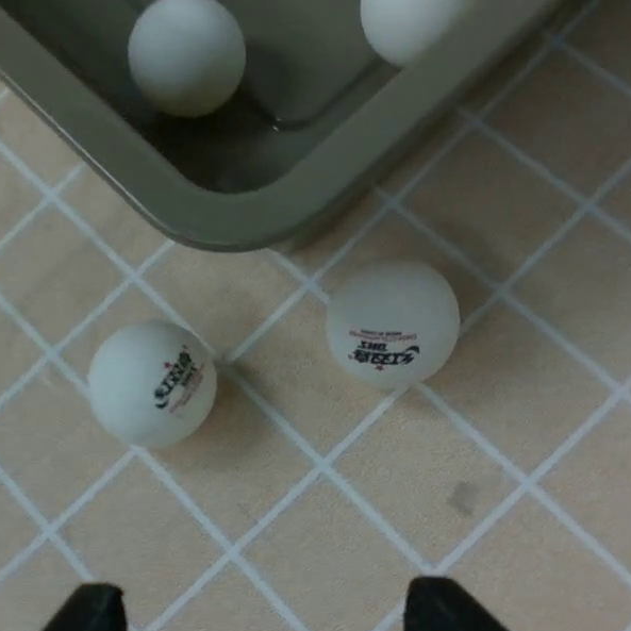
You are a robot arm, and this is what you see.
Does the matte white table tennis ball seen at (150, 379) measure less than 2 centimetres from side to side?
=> No.
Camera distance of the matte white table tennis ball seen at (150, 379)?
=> 28.5 centimetres.
